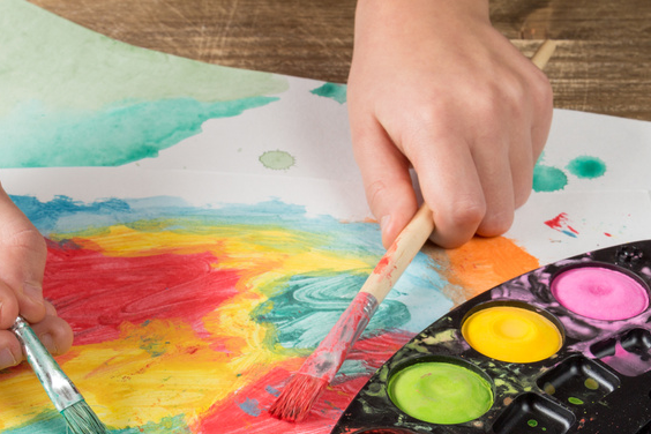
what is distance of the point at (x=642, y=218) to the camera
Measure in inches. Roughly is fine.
Approximately 16 in
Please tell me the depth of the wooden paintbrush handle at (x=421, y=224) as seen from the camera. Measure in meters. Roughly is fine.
Approximately 0.39 m
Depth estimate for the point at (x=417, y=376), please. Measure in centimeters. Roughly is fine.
Approximately 34 cm
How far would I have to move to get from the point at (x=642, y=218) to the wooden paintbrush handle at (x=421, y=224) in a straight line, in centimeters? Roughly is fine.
Approximately 8 cm
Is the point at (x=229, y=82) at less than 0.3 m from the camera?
No
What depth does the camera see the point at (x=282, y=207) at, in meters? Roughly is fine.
Approximately 0.42 m
